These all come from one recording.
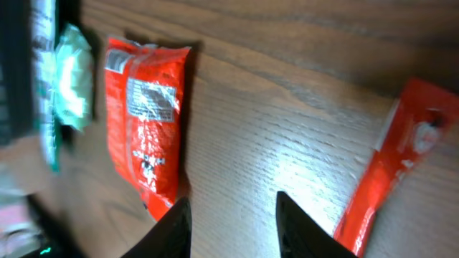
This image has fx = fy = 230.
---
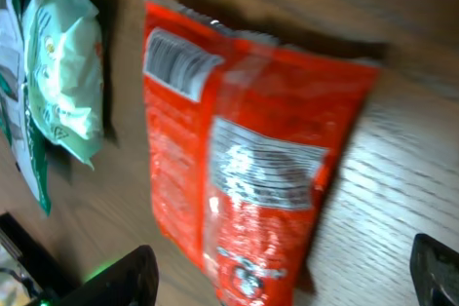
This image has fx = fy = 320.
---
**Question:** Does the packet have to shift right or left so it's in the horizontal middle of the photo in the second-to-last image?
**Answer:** right

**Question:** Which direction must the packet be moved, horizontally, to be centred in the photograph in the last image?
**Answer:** right

